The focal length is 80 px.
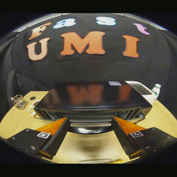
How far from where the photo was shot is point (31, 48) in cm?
62.5

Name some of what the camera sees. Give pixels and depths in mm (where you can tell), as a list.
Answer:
- wire holder (18, 101)
- wooden table (12, 122)
- black toaster oven (93, 96)
- plastic bottle (156, 90): 406 mm
- white toaster (140, 89)

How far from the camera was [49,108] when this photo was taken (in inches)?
8.05

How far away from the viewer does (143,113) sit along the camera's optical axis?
0.667 ft

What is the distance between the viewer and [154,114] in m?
0.371

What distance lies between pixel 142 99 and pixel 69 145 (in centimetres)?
34.6

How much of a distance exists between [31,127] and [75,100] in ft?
1.169

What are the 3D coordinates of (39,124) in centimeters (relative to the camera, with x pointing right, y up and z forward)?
(-27.9, -22.8, 34.2)

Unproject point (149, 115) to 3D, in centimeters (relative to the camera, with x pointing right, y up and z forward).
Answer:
(38.6, -19.0, 37.2)

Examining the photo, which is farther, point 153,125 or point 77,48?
point 77,48

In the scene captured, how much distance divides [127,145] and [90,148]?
256mm

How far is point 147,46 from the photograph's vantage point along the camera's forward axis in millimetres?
568

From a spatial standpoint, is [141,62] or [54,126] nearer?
[54,126]

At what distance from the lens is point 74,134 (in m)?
0.302

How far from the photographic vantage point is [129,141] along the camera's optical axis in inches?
2.30

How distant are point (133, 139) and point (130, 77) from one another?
2.677ft

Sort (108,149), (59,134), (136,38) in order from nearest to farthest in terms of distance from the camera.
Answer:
(59,134), (108,149), (136,38)

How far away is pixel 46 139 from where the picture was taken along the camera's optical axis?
0.060 metres
